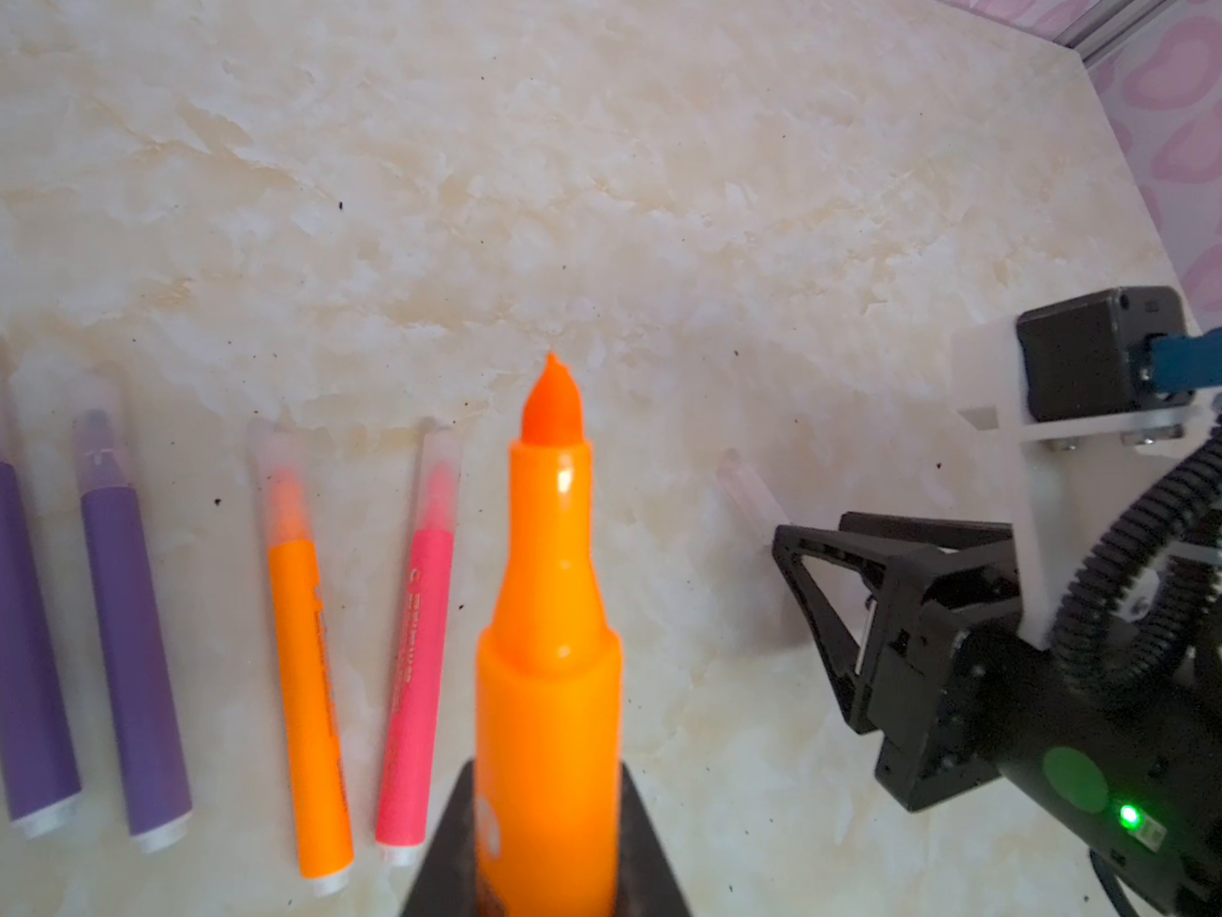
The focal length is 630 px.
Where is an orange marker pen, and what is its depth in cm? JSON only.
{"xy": [566, 790], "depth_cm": 6.7}
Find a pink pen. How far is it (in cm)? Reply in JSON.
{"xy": [441, 454], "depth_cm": 24.7}
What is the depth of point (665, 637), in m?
0.261
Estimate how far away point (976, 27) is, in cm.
53.4
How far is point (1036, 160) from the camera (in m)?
0.502
